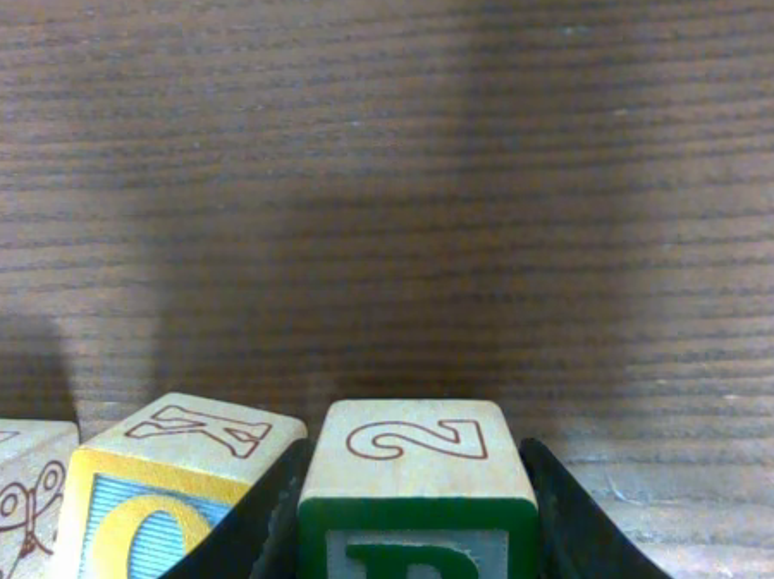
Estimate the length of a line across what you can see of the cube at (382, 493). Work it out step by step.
Real size ≈ 2.9 cm
Edge pixels: (301, 493), (532, 493)
Size in the image = 532 − 301 = 231 px
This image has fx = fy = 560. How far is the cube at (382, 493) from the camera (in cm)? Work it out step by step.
Depth = focal length × real size / size in the image = 560 × 2.9 / 231 = 7.0 cm
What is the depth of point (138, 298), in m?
0.111
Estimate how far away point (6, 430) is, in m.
0.106
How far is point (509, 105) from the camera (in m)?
0.105
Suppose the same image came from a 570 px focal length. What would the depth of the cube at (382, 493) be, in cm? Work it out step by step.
Depth = focal length × real size / size in the image = 570 × 2.9 / 231 = 7.2 cm
